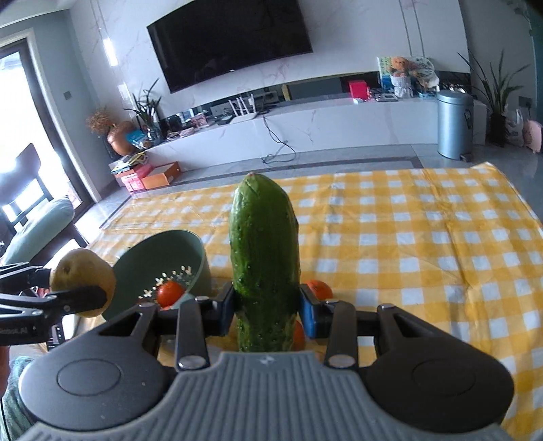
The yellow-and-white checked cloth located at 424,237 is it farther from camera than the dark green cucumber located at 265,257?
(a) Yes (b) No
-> (a)
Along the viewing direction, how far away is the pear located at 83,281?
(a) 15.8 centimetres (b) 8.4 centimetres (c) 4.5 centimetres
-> (a)
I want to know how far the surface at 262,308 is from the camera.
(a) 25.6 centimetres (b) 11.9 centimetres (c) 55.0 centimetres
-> (b)
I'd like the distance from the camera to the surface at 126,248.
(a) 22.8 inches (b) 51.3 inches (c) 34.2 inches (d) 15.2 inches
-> (a)
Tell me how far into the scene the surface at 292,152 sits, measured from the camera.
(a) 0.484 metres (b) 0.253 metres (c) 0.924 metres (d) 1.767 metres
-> (d)
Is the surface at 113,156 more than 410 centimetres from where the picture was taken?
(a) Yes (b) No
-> (b)
